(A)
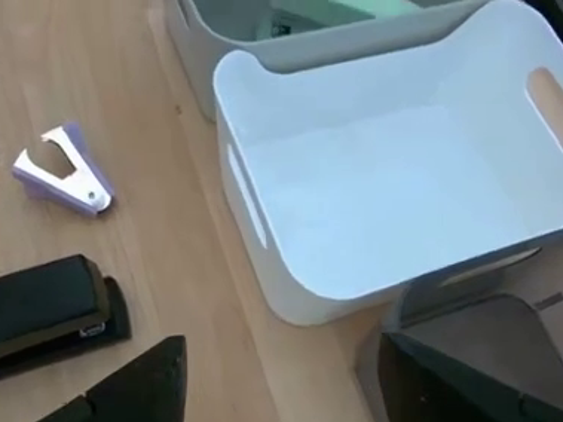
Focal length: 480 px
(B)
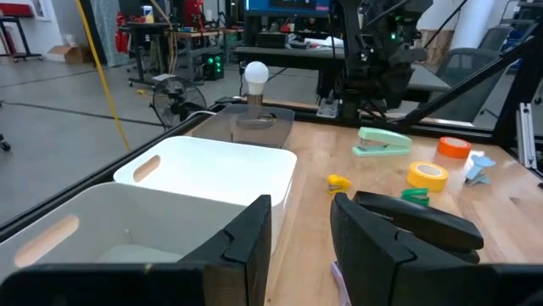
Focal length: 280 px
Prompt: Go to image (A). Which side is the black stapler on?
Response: left

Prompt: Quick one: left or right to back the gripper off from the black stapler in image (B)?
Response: left

